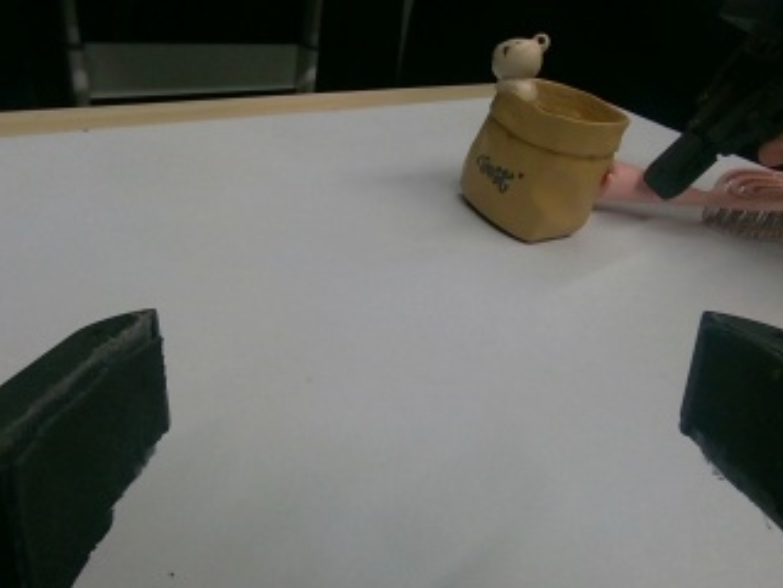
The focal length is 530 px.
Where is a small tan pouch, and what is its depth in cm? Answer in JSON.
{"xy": [546, 140], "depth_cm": 28.9}
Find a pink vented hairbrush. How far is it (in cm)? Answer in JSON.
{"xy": [764, 204], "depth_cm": 38.7}
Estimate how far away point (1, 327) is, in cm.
20.0
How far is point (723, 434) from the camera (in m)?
0.083
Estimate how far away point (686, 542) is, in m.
0.179
